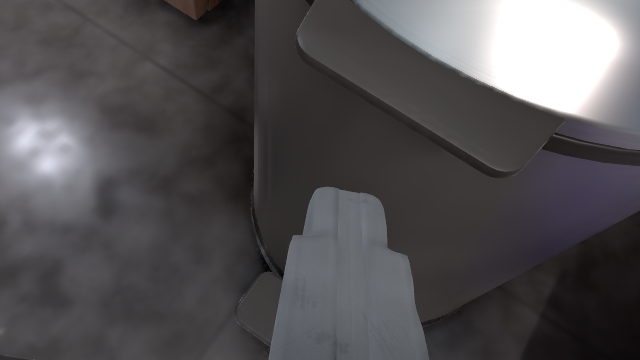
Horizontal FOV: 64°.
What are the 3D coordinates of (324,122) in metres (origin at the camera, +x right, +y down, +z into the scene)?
(0.002, -0.024, 0.212)

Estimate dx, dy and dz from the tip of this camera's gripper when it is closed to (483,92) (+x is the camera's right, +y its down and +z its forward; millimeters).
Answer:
(38, -39, -14)

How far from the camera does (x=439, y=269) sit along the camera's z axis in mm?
278

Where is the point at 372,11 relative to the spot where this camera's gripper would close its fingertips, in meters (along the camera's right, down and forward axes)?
(0.009, -0.062, -0.009)

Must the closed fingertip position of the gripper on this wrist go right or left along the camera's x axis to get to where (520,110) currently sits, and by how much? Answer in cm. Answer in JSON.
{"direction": "right", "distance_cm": 4.8}

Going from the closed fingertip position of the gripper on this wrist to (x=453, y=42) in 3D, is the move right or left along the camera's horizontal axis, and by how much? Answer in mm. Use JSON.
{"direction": "right", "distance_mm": 30}

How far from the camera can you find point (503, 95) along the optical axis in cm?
13.9

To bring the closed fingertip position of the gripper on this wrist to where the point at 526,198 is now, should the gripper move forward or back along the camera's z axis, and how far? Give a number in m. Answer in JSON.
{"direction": "forward", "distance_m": 0.035}

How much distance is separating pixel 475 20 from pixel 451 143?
0.111 feet

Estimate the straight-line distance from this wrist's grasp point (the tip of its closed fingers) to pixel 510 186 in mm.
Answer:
69

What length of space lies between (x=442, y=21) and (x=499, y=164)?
0.041 metres

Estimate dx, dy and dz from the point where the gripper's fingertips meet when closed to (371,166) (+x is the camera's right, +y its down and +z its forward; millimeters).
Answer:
(15, -21, 58)

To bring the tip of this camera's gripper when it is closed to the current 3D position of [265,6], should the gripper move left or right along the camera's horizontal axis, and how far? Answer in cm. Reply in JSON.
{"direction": "left", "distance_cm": 2.8}

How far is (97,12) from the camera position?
57.0cm

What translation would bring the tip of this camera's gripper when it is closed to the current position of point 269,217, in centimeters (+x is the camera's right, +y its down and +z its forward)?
(-4.4, 1.3, 23.3)

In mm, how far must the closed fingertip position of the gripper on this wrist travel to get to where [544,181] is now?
75

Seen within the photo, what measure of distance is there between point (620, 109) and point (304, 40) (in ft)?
0.281

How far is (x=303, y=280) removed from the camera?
0.104 metres

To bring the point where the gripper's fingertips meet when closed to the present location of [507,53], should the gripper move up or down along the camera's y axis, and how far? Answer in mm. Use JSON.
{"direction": "up", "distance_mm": 49}

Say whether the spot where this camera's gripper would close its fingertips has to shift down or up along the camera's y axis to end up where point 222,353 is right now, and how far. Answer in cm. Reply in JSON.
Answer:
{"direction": "down", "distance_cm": 13.2}
